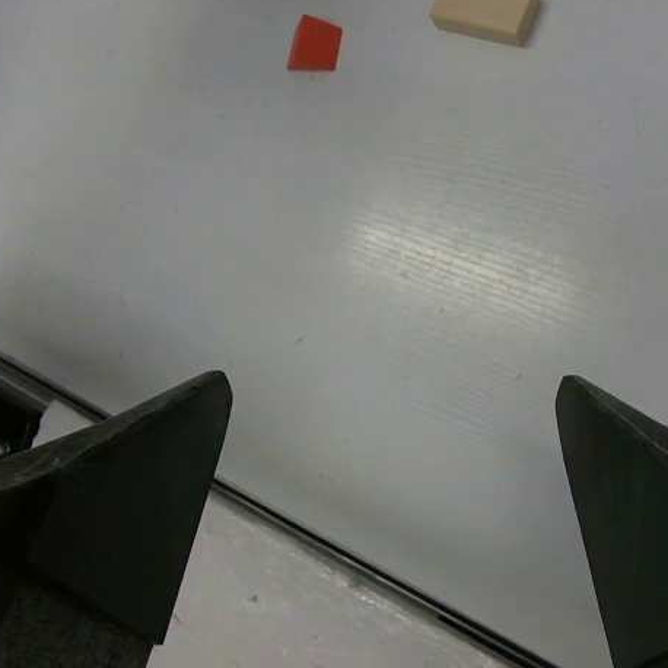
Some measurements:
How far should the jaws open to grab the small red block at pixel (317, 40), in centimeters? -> 3.0 cm
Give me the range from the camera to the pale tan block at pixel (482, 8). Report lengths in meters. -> 0.328 m
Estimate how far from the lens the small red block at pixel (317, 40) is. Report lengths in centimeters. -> 38.0 cm
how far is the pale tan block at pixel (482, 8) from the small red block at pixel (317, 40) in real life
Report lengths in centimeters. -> 11.7 cm
